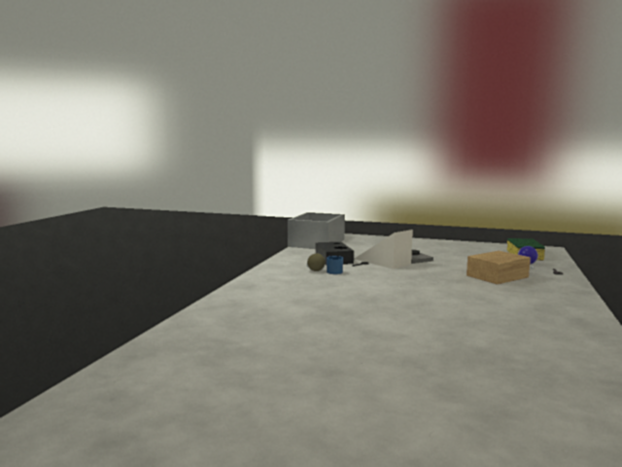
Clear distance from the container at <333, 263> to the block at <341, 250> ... 5 centimeters
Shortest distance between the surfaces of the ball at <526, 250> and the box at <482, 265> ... 8 centimeters
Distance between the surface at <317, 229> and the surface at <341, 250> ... 17 centimeters
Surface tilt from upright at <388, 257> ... 0°
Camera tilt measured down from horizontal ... 11°
